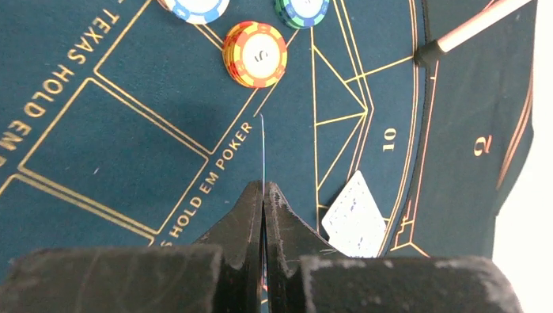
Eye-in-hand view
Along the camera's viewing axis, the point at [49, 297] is 3.1 centimeters out.
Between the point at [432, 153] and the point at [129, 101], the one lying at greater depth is the point at [432, 153].
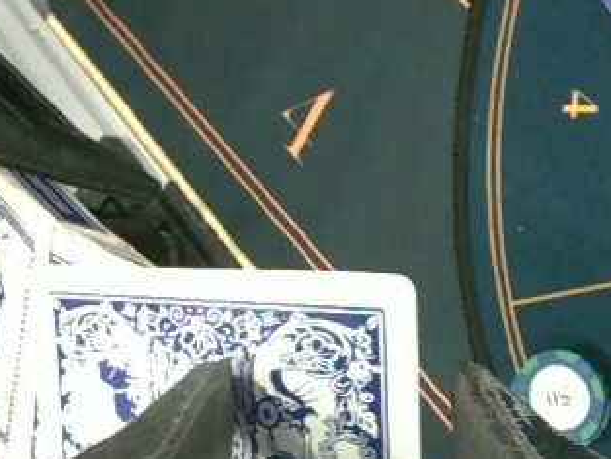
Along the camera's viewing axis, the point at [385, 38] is 42.5 centimeters out.
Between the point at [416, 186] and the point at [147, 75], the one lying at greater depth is the point at [147, 75].
